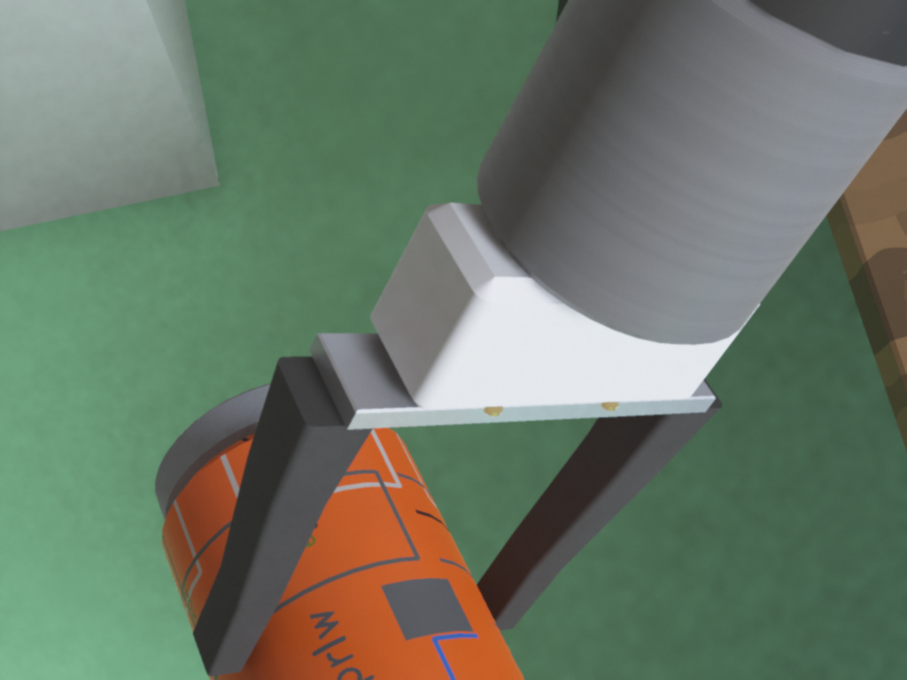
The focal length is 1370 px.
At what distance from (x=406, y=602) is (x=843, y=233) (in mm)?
433

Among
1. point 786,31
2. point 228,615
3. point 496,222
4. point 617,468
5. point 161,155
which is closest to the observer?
point 786,31

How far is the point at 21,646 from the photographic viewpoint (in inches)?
57.34

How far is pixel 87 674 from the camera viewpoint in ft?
4.747

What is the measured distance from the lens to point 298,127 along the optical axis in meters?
1.648

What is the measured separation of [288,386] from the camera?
0.286 m

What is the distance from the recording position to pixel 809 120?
0.779ft

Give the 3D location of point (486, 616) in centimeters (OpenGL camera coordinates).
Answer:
(0.9, -7.5, -37.0)

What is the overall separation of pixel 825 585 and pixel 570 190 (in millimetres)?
1305

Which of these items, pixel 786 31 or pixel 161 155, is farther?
pixel 161 155

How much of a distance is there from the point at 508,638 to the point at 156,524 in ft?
1.323

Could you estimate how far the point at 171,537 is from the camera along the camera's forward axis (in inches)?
15.32

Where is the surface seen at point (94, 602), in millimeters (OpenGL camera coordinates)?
(-386, -282, -1471)

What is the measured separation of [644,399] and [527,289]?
0.201 ft

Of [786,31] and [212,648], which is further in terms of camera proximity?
[212,648]

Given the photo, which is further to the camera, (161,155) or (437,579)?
(161,155)

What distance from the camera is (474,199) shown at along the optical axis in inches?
63.66

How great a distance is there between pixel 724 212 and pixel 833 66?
0.108ft

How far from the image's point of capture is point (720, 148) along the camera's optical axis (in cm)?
24.1

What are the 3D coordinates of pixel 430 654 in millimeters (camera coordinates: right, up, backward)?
(-6, -79, -343)

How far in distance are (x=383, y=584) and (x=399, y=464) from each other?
1.90 inches

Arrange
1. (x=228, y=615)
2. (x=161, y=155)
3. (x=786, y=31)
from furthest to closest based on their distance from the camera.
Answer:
(x=161, y=155), (x=228, y=615), (x=786, y=31)

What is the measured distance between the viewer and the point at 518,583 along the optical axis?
15.17 inches
